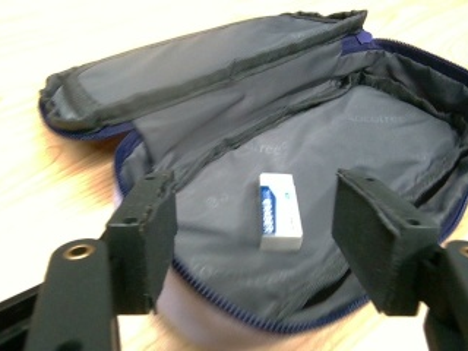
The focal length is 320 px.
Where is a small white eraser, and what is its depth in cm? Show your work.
Location: (282, 231)
Edge pixels: (261, 212), (299, 211)
Size in pixels = √((299 - 261)² + (212 - 211)²) = 38 px
True size ≈ 1.8 cm
Distance = focal length × true size / size in pixels = 320 × 1.8 / 38 = 15.2 cm
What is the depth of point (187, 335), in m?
0.133
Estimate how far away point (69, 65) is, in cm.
23.8
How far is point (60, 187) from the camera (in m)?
0.175
